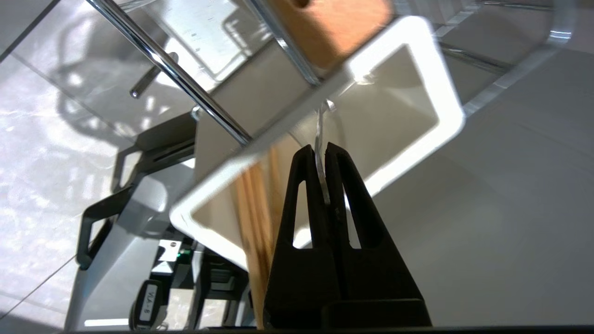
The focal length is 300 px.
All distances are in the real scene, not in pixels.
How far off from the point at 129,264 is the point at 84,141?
1.033ft

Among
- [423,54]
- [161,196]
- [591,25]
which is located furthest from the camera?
[161,196]

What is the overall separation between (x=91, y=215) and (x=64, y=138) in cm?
25.7

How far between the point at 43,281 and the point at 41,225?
21.1 cm

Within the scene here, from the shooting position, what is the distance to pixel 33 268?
2.734ft

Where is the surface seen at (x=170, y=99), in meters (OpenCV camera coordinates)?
(-0.289, -0.162, 0.689)

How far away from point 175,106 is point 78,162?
0.271 m

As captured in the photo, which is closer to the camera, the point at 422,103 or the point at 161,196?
the point at 422,103

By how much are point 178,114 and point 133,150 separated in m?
0.145

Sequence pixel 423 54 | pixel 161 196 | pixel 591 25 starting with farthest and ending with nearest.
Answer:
pixel 161 196 > pixel 591 25 > pixel 423 54

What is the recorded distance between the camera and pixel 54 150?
2.259 feet

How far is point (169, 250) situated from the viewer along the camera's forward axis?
2.131 ft

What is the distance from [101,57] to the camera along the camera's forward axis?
2.067ft

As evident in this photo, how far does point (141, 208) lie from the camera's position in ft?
1.784

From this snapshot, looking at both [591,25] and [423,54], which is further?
[591,25]

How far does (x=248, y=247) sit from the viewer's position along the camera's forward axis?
19.4cm

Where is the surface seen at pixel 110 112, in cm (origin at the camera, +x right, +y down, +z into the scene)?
(-42.0, -12.9, 67.5)

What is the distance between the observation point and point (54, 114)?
0.651 meters

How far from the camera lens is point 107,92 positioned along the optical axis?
0.661 m

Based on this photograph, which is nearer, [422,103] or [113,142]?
[422,103]

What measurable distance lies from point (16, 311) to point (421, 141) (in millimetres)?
1234

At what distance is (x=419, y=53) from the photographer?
6.06 inches

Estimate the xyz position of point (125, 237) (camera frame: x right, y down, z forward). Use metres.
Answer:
(-0.324, 0.128, 0.568)
